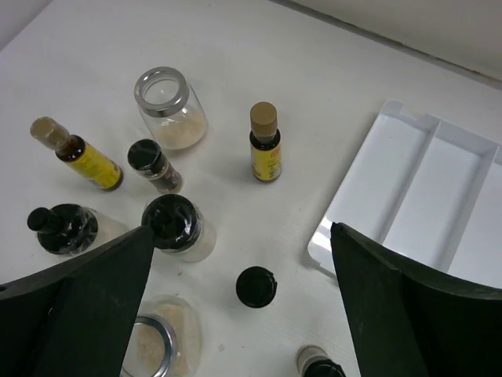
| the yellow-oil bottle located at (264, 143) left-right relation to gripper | right |
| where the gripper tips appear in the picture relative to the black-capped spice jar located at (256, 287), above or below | above |
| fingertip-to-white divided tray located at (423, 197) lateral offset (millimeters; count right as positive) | +245 |
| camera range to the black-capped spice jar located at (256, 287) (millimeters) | 299 |
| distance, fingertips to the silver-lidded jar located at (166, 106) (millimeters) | 283 |
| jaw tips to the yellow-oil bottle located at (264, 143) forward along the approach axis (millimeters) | 186 |
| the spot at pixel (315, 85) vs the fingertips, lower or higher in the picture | higher |
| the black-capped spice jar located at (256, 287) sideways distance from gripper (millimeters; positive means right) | +10 |
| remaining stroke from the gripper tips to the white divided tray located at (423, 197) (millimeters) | 186 |
